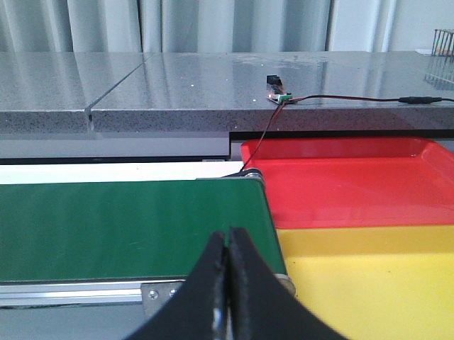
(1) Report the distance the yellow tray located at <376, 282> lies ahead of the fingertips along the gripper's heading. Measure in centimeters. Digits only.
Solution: 17.3
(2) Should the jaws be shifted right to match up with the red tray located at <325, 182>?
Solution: yes
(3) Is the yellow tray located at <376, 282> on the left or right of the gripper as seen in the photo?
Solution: right
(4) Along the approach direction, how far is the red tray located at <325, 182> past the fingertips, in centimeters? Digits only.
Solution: 37.3
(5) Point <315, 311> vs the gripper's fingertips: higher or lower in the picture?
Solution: lower
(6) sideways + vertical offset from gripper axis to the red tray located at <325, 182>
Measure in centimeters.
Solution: right 14.8; down 13.9
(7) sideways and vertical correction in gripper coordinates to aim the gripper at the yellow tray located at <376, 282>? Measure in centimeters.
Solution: right 14.3; down 15.5
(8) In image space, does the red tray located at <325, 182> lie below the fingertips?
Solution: no
